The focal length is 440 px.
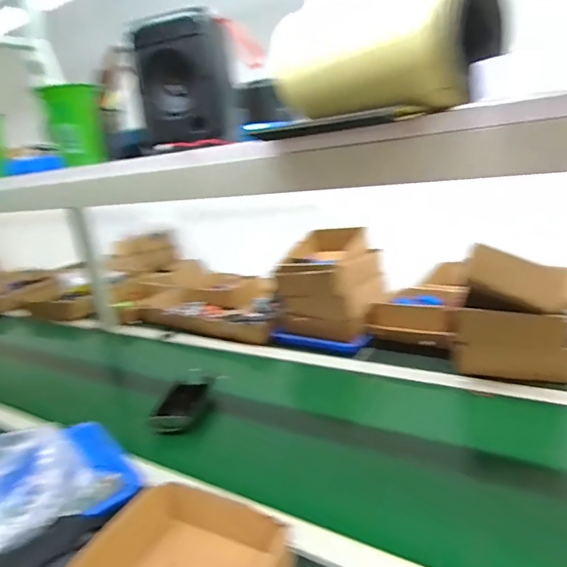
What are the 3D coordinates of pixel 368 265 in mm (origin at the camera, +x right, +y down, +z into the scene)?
(213, -45, 1114)

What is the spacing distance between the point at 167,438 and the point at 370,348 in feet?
1.606

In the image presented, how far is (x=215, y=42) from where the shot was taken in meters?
0.502

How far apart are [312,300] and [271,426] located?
31.7cm

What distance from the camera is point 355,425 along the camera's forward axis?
105.4cm

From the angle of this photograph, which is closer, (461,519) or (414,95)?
(414,95)

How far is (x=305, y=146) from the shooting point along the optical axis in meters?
0.426

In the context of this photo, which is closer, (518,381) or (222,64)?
(222,64)

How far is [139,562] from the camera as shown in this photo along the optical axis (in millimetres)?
574

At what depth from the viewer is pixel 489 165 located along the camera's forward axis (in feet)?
1.204

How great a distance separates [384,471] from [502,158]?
892mm

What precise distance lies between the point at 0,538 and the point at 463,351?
0.805 metres

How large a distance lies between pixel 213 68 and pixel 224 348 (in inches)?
31.35

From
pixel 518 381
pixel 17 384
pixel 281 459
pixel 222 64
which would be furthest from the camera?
pixel 17 384

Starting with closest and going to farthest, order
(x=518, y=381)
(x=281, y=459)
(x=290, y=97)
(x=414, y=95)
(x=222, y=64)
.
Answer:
(x=414, y=95) < (x=290, y=97) < (x=222, y=64) < (x=518, y=381) < (x=281, y=459)

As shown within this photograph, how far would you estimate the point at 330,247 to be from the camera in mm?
1242

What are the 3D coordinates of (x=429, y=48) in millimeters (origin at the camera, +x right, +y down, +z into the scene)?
(107, -172, 323)

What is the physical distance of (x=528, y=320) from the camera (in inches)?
32.84

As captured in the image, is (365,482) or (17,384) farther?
(17,384)

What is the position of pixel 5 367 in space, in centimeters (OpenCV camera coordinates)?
(-75.0, 22.6, 119.4)

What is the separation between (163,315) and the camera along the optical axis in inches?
52.98

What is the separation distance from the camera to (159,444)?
849 mm

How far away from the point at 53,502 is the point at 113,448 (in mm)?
166
